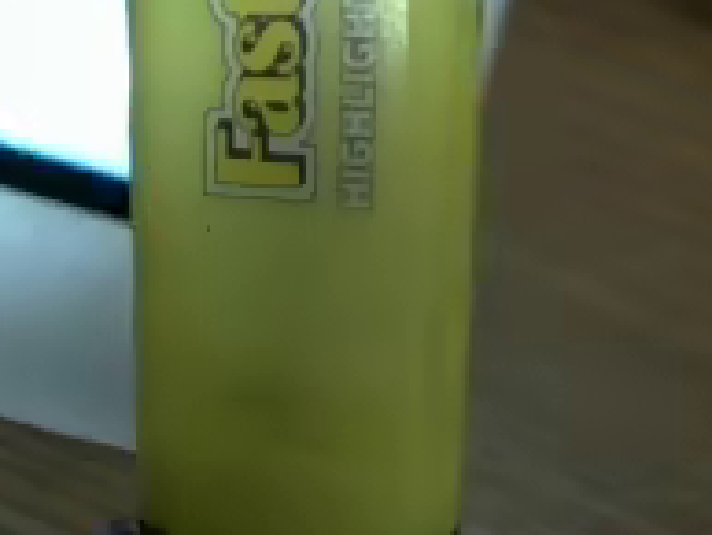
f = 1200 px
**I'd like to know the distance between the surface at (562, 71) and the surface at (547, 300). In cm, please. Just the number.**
5.0

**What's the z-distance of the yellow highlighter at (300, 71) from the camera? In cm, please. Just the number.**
7.8

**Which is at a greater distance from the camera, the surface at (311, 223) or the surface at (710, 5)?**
surface at (710, 5)

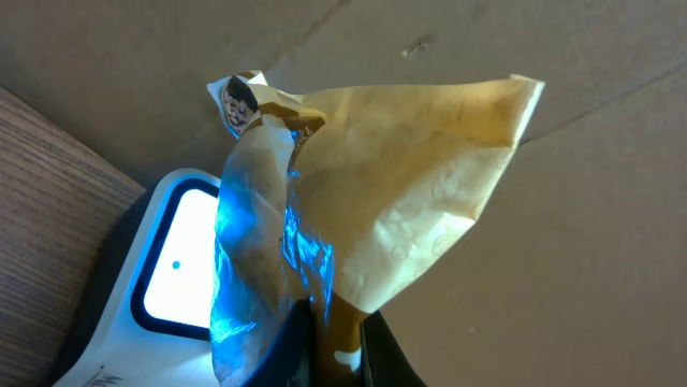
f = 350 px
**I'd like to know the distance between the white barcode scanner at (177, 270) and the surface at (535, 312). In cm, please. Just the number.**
34.1

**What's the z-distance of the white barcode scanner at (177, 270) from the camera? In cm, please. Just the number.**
18.3

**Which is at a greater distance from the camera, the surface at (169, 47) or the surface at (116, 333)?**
surface at (169, 47)

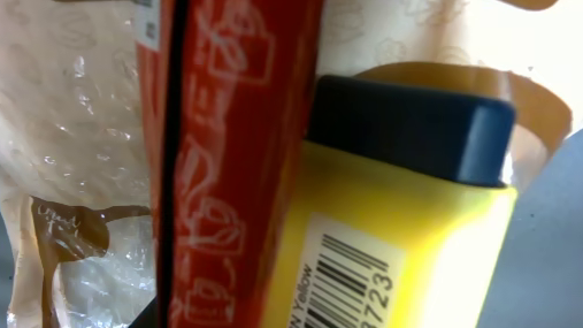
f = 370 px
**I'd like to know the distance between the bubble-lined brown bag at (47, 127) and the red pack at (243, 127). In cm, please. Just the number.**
6.6

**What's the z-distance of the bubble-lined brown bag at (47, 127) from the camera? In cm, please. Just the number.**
8.6

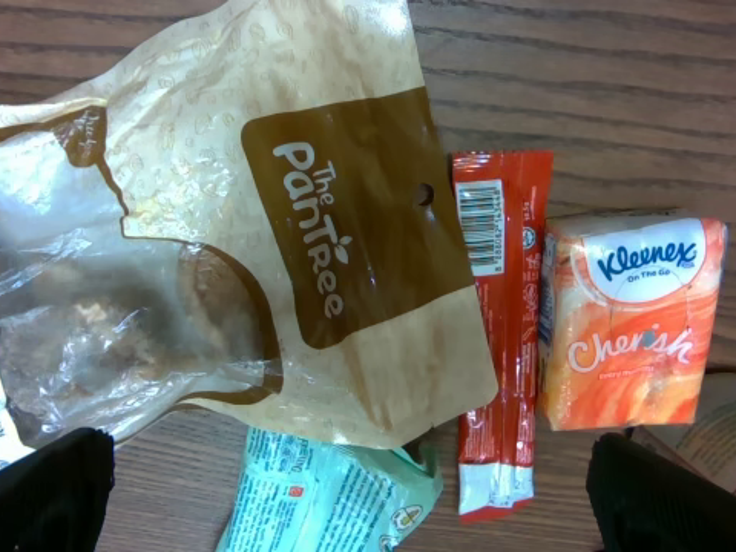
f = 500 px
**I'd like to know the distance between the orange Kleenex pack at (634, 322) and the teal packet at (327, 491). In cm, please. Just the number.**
12.4

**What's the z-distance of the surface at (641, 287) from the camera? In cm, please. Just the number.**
16.1

